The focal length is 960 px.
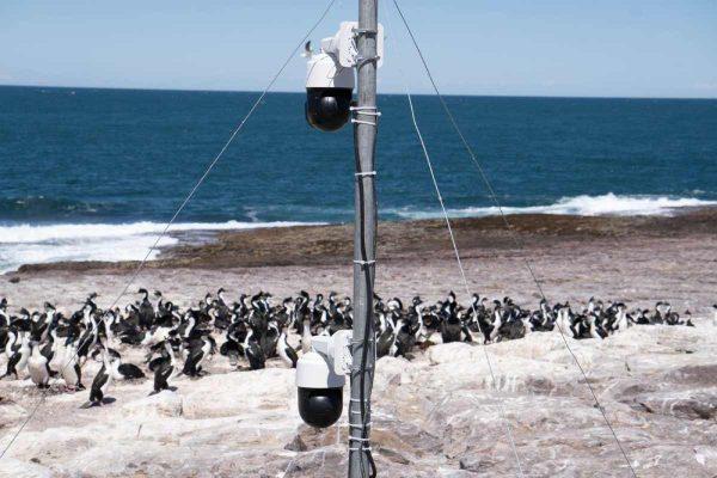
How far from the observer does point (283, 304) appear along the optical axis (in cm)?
2519

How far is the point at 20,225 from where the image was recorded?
164 feet

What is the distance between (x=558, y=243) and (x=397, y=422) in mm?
29810

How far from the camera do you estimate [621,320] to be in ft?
75.4

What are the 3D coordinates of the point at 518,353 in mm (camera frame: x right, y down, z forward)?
(3044, 2177, 18406)

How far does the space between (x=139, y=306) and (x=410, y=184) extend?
50413 millimetres

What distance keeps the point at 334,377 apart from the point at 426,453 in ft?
17.9

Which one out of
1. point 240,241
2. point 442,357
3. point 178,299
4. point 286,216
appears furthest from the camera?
point 286,216

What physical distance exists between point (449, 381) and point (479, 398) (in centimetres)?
242

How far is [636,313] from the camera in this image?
25.7 meters

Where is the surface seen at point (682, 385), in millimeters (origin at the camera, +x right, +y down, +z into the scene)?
(4824, 2177, 14344)

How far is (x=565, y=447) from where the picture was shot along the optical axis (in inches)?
434

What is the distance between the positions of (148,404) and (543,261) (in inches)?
904

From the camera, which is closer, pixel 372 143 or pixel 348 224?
pixel 372 143

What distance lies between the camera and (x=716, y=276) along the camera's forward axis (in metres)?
31.8

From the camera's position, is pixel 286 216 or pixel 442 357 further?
pixel 286 216

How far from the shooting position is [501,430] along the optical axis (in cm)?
1182

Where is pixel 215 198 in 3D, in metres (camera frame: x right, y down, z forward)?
(-9.42, -2.64, 63.62)

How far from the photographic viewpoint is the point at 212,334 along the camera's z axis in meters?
22.7

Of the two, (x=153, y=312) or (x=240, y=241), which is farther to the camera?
(x=240, y=241)

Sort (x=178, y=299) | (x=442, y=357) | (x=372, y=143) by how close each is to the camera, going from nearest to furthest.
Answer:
1. (x=372, y=143)
2. (x=442, y=357)
3. (x=178, y=299)

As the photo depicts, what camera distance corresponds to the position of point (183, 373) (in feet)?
61.0

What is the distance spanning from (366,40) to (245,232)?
3966 centimetres
